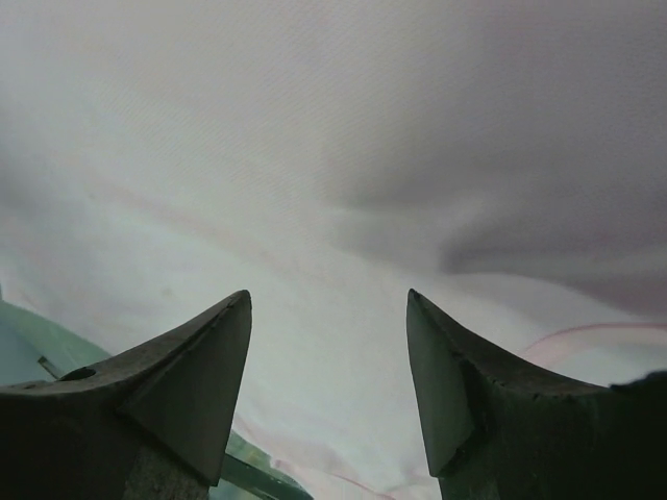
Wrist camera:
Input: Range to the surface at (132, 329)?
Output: The surface at (132, 329) appears at a camera distance of 383 mm.
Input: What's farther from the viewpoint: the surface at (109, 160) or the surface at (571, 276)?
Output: Between the surface at (109, 160) and the surface at (571, 276), the more distant from the lens is the surface at (109, 160).
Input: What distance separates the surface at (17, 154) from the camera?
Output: The surface at (17, 154) lies at roughly 256 mm from the camera.
